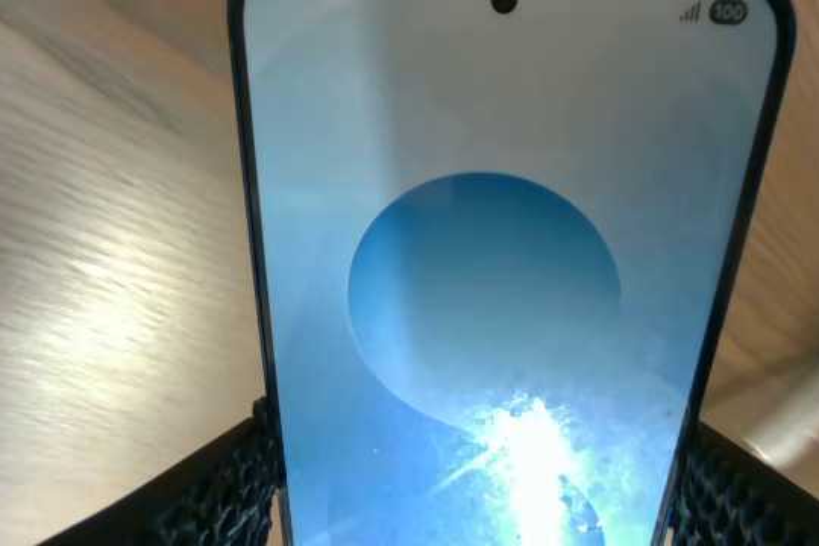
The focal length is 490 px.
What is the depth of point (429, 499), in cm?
9.2
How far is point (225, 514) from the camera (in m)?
0.077
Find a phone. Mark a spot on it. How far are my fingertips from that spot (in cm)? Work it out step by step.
Where the fingertips would meet: at (472, 447), depth ≈ 9.5 cm
Phone: at (505, 146), depth ≈ 7.0 cm
Ahead = object depth - fingertip depth = 7.0 - 9.5 = -2.5 cm
Right of the fingertips ≈ 0.5 cm
Down from the fingertips ≈ -5.2 cm
Distance = √(ahead² + right² + down²) = √((-2.5)² + 0.5² + (-5.2)²) = 5.8 cm
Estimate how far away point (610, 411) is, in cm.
8.3
